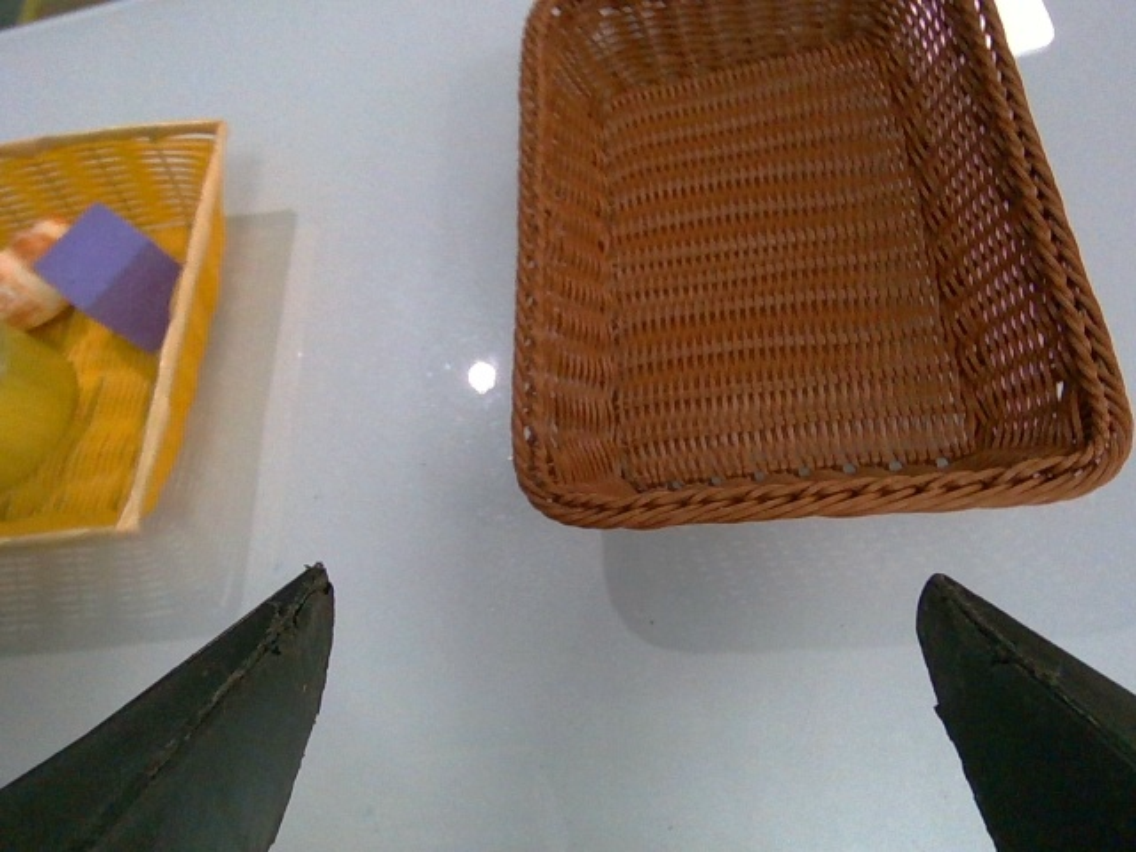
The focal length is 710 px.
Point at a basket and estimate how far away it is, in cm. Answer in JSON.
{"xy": [806, 297], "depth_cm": 37.1}
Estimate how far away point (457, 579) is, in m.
0.36
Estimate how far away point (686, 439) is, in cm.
35.3
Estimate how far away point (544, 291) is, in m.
0.34
